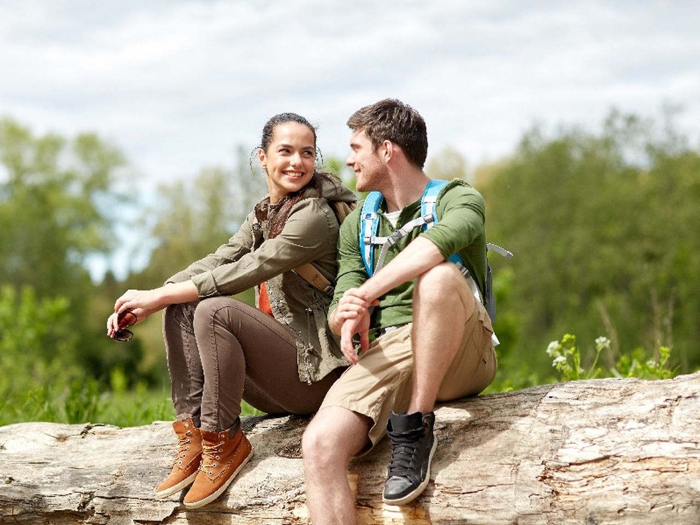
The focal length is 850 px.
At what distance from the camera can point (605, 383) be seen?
152 inches

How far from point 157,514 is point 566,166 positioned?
35.1 metres

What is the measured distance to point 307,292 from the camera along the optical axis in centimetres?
421

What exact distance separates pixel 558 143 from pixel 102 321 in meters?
21.2

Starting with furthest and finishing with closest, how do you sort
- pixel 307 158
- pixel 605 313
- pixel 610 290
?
pixel 610 290 → pixel 605 313 → pixel 307 158

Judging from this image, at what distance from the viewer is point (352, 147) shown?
13.1 feet

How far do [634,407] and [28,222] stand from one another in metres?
37.9

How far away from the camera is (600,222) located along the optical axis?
3462cm

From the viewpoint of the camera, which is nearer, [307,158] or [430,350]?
[430,350]

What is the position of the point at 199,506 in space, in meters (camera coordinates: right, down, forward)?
(-0.68, 1.10, 3.87)

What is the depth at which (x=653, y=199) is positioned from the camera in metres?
33.3

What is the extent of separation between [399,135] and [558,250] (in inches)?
1248

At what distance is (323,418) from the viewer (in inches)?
139

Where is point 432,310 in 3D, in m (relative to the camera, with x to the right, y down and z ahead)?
(0.33, 0.19, 3.41)

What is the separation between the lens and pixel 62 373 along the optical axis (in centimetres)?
1439

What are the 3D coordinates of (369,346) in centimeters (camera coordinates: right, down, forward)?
(9, 38, 383)

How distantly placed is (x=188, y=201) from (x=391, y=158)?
3639 cm

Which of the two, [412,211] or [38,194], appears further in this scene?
[38,194]

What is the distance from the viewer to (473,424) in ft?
12.5

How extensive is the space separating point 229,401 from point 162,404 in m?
2.55

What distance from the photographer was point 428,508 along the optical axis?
3500mm

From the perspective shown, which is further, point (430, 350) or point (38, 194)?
point (38, 194)

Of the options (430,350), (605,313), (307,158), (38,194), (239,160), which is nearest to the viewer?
(430,350)
